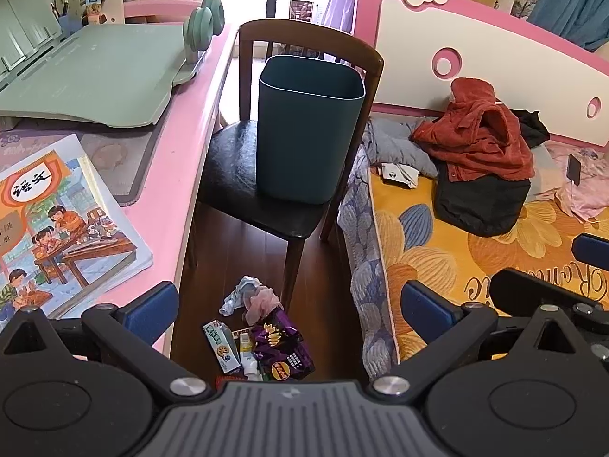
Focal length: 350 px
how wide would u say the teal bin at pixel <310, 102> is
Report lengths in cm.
Around 20.2 cm.

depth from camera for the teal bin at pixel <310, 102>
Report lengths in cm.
Around 63.7 cm.

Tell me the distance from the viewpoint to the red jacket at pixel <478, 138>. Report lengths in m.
Around 0.887 m.

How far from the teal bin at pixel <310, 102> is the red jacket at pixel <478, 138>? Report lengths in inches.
Around 21.8 in.

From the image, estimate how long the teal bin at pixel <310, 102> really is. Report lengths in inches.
Around 13.8 in.

